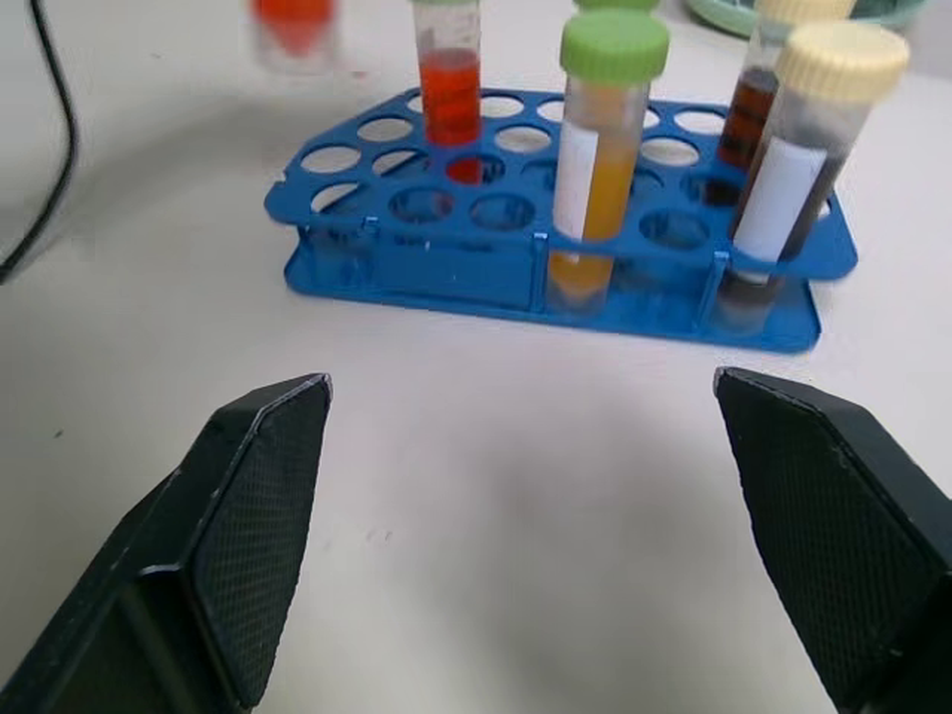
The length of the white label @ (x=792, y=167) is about 42 mm.
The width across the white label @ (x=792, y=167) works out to 18 mm.
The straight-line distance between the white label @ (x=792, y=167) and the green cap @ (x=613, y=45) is 73 mm.
